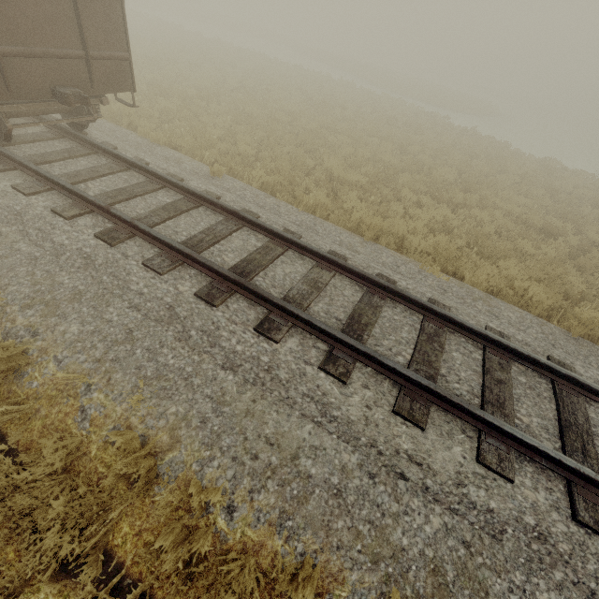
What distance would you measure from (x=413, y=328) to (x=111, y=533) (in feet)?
14.2

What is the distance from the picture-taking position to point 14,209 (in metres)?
4.76

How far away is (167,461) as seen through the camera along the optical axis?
2.96m

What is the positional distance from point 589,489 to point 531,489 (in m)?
0.67

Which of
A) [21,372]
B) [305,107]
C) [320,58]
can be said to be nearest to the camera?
[21,372]

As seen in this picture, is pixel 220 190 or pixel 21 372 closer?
pixel 21 372

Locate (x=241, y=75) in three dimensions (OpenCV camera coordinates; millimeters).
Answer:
(-3665, -14045, 18766)

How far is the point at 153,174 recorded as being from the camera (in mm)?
6152

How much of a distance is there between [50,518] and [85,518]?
1.05 ft

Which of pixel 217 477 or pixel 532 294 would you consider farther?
pixel 532 294

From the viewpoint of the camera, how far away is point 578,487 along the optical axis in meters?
3.25

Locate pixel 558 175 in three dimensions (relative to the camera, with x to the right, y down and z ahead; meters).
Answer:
(14.32, -6.86, 16.58)

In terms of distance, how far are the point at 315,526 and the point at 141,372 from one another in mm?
2379

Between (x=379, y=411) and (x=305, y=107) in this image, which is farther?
(x=305, y=107)

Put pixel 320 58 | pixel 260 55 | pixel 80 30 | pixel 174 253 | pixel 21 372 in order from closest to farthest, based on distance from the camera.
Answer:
pixel 21 372
pixel 174 253
pixel 80 30
pixel 260 55
pixel 320 58

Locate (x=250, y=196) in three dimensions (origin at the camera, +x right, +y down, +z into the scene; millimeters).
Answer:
(-1147, -2414, 6992)

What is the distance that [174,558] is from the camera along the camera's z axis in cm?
243

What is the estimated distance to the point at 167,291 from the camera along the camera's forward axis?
4141 millimetres

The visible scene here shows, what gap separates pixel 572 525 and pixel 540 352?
261 centimetres

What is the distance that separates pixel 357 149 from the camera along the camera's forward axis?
11.4m

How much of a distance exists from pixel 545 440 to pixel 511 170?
1568 cm

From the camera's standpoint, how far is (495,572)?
2721mm

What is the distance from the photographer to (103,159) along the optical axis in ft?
21.2
